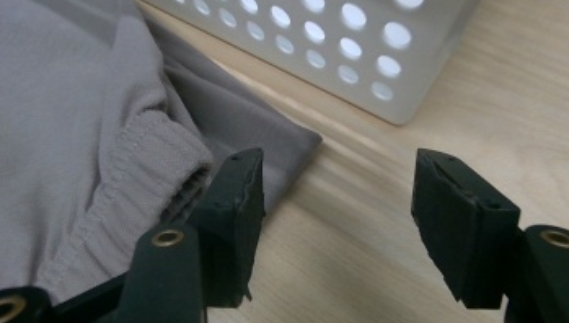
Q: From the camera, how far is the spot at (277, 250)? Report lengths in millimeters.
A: 135 millimeters
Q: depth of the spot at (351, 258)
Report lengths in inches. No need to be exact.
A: 5 inches
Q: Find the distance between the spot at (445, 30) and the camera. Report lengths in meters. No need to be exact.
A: 0.09 meters
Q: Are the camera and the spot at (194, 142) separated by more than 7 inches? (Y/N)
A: N
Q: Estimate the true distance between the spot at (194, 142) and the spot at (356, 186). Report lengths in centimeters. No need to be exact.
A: 7 centimeters
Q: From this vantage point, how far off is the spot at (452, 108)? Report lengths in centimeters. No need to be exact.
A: 15 centimeters
